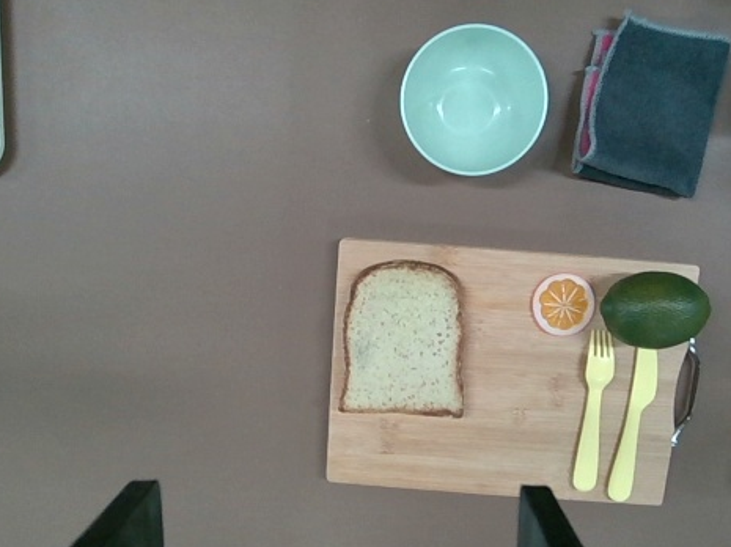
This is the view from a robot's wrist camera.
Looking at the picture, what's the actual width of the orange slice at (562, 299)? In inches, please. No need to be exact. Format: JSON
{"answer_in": 2}
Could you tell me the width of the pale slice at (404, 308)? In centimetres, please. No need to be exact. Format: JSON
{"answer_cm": 11}
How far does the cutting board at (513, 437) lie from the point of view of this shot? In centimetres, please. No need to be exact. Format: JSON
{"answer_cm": 58}
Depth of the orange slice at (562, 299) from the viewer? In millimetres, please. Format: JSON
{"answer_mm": 553}
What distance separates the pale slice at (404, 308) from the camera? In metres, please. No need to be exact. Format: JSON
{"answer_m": 0.55}
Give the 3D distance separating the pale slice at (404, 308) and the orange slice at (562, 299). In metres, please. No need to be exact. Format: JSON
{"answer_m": 0.14}
